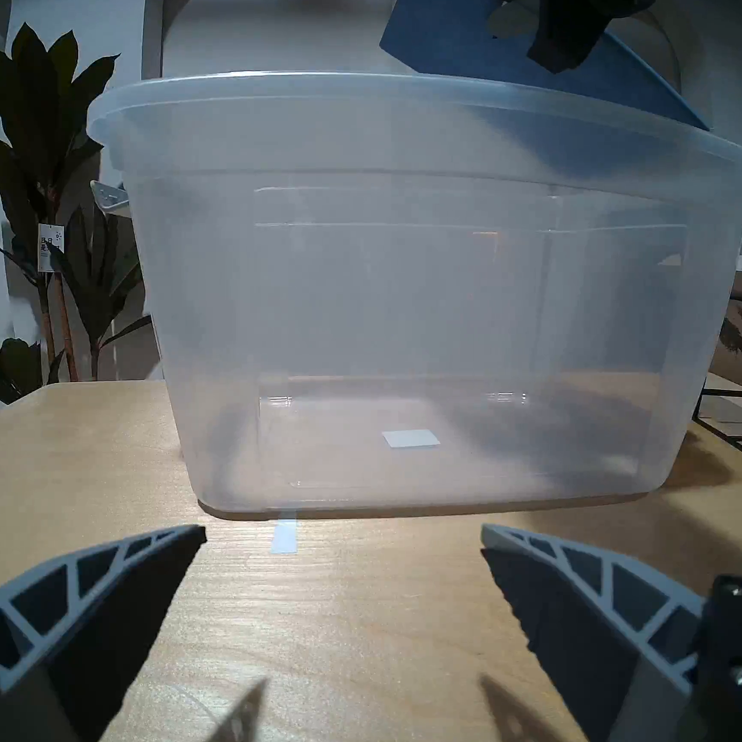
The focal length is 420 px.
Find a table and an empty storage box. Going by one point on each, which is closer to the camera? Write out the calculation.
Table: at (344, 644), depth: about 17.2 cm
Empty storage box: at (400, 286), depth: about 20.8 cm
Depths: 17.2 < 20.8
Closer to the camera: table
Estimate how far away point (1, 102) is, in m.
0.747
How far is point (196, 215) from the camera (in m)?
0.187
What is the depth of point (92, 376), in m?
1.224
